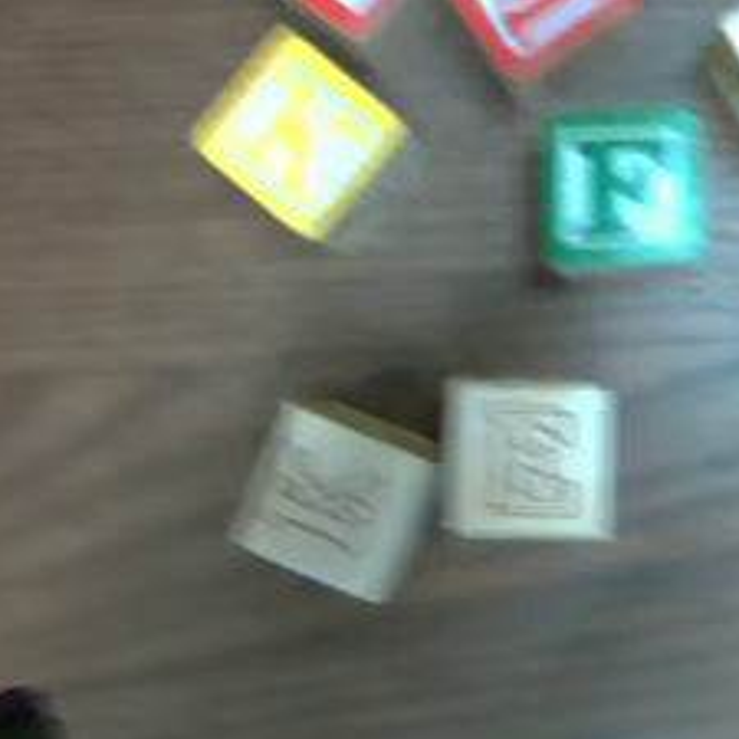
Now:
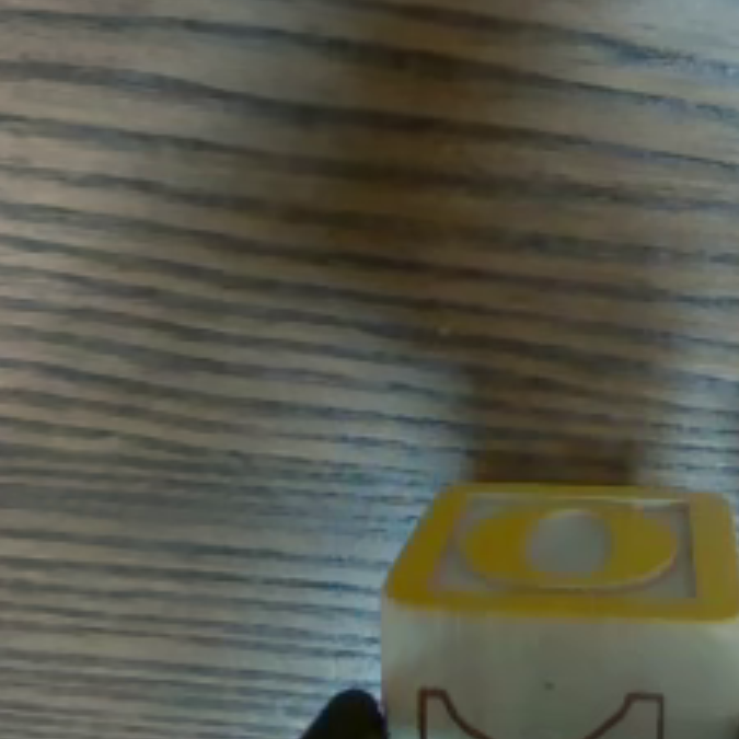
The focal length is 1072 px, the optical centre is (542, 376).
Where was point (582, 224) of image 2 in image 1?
out of view
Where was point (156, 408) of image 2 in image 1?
out of view
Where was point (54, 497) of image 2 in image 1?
out of view
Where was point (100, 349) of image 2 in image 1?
out of view
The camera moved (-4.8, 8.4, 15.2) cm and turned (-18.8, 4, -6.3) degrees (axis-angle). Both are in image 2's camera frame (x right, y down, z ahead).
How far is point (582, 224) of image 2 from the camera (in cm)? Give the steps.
Match in image 1: out of view, so can't triangulate
Depth by eye ≈ 12.3 cm
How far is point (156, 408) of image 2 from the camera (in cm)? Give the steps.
Match in image 1: out of view, so can't triangulate
Depth by eye ≈ 13.0 cm
